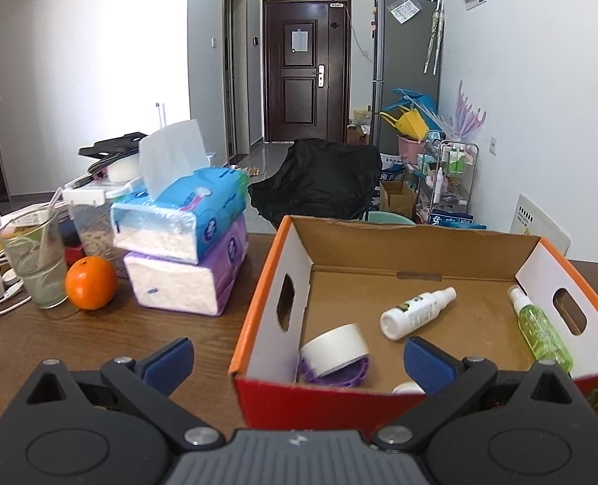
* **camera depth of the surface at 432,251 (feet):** 1.2
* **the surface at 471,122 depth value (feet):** 5.8
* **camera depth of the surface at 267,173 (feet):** 10.6
